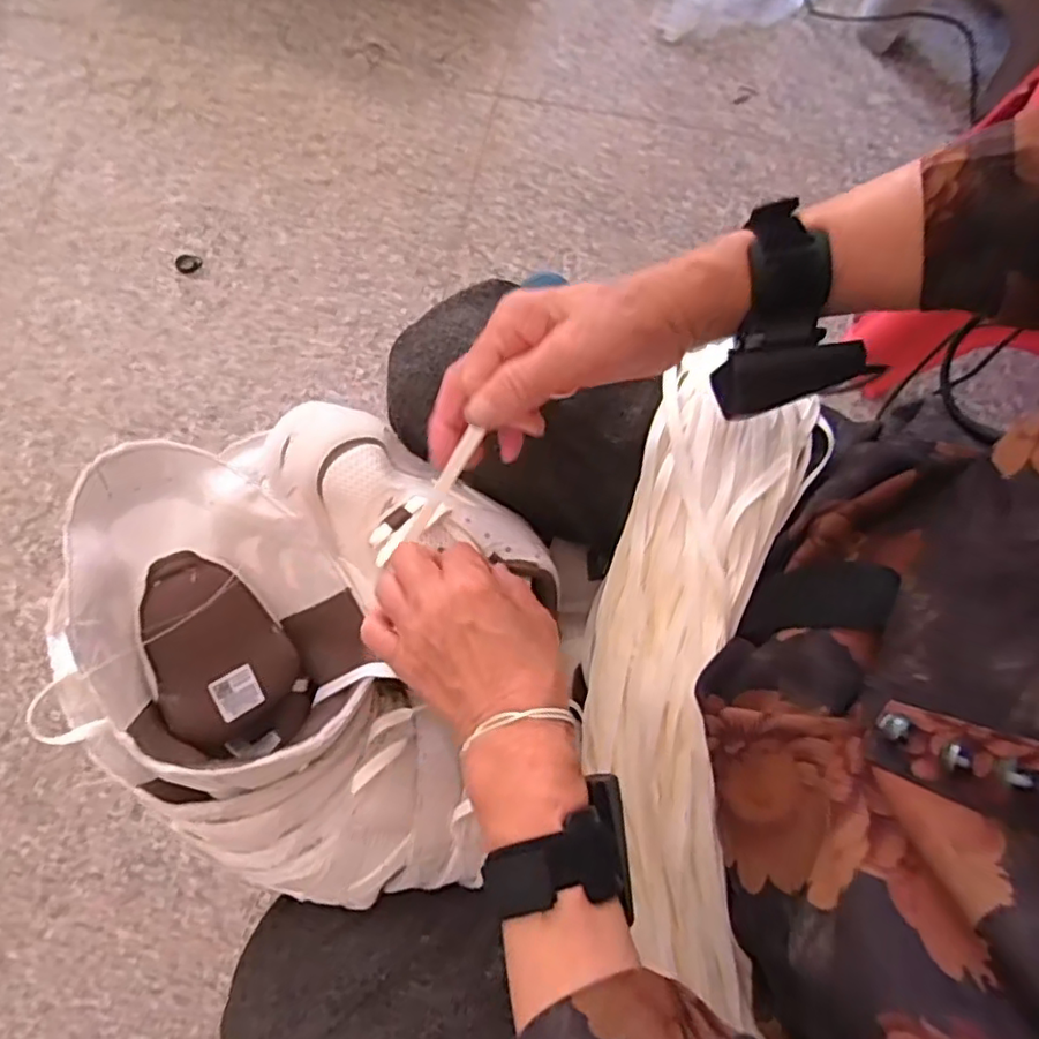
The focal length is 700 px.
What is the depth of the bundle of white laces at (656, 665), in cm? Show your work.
Edges: (727, 340), (643, 964)
Actual size ≈ 37.2 cm
Size in the image = sqrt((727 - 643)^2 + (964 - 340)^2) = 630 px
Depth = focal length * actual size / size in the image = 700 * 37.2 / 630 = 41.3 cm
